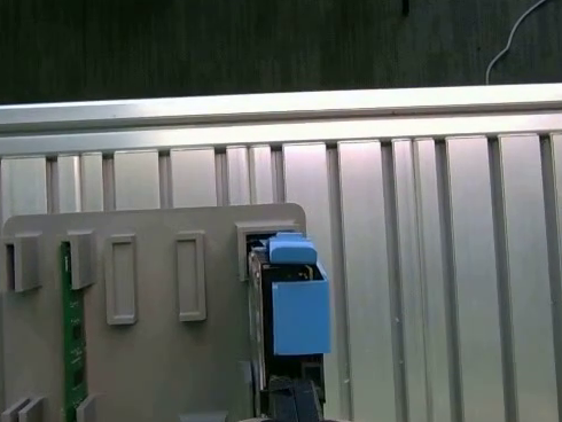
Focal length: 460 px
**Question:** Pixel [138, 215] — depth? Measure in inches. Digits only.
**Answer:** 12

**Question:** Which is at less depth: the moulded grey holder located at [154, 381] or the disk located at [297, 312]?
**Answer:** disk

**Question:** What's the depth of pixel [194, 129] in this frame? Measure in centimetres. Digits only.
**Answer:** 32

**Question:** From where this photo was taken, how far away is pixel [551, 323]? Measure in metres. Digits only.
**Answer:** 0.34

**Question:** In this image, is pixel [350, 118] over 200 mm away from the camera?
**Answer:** yep

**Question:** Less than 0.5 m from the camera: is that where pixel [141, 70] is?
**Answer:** nope

